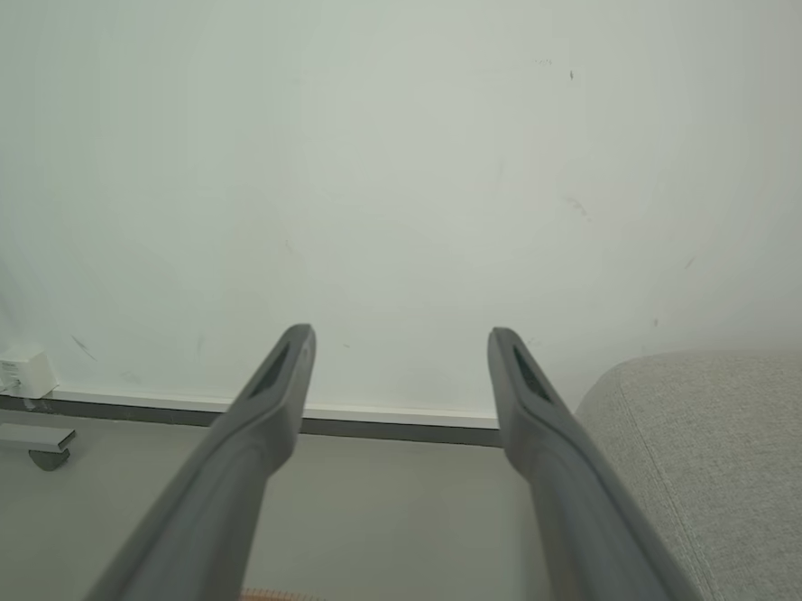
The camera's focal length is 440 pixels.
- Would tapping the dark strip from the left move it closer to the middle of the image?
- yes
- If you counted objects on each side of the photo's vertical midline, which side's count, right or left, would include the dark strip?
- left
